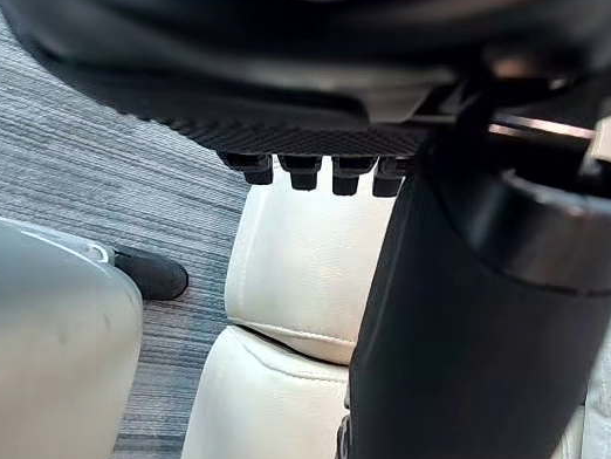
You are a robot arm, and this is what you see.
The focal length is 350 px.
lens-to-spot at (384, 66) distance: 0.05 m.
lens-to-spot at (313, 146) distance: 0.08 m.
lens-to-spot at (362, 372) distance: 0.07 m.
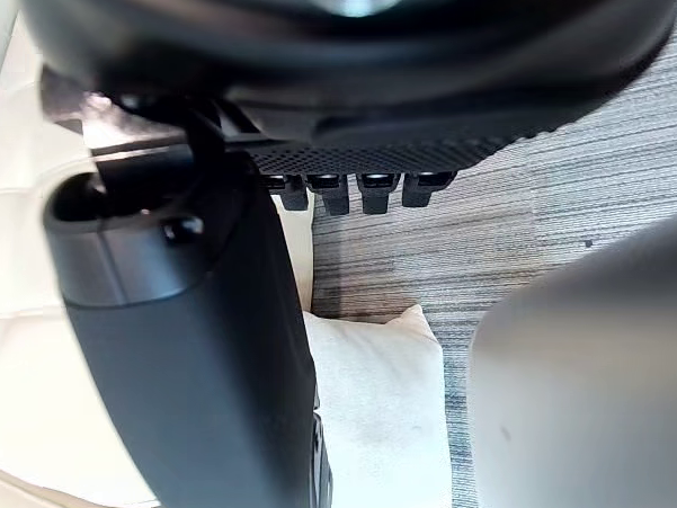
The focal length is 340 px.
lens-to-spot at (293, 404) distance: 0.06 m.
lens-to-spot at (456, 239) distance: 0.62 m.
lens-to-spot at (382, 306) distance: 0.65 m.
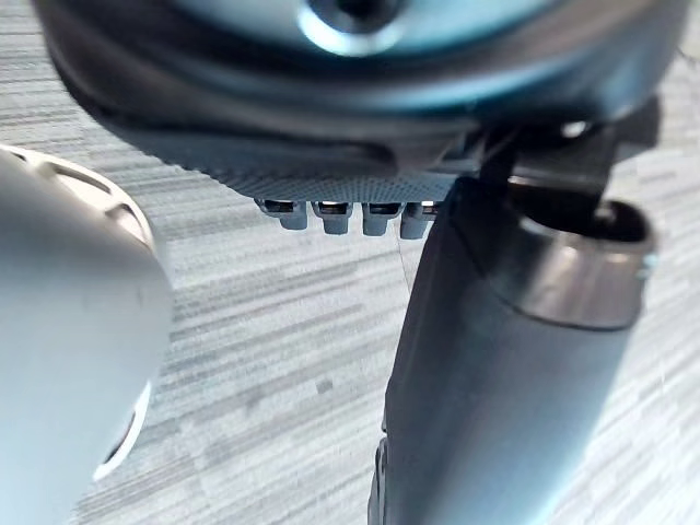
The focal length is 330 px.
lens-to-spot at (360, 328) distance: 0.71 m.
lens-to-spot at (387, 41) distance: 0.04 m.
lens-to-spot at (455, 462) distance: 0.05 m.
